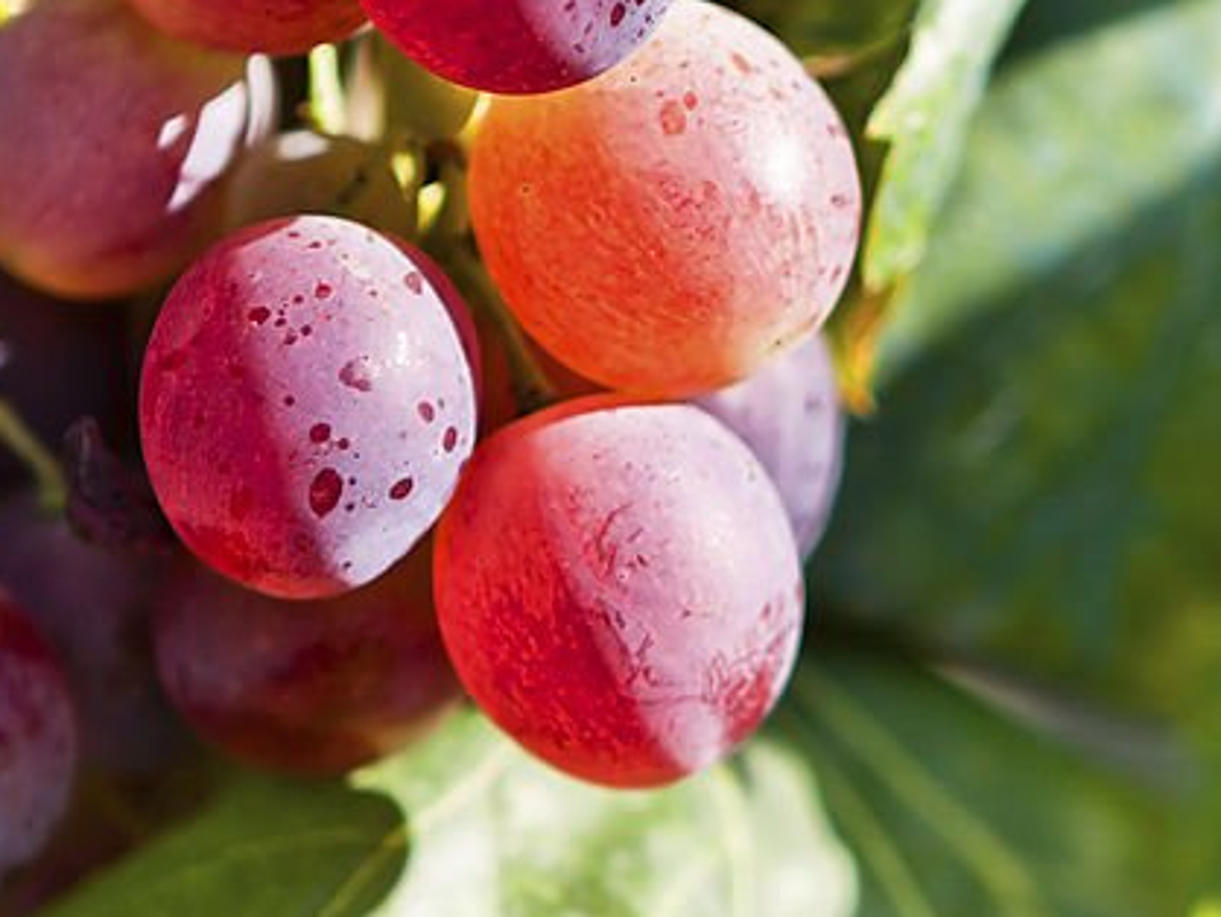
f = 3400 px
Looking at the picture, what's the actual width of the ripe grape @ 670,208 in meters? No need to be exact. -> I'd estimate 0.02 meters.
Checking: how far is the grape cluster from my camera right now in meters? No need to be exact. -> It's roughly 0.19 meters from the lens.
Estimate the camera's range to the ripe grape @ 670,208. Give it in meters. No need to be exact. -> Maybe 0.17 meters.
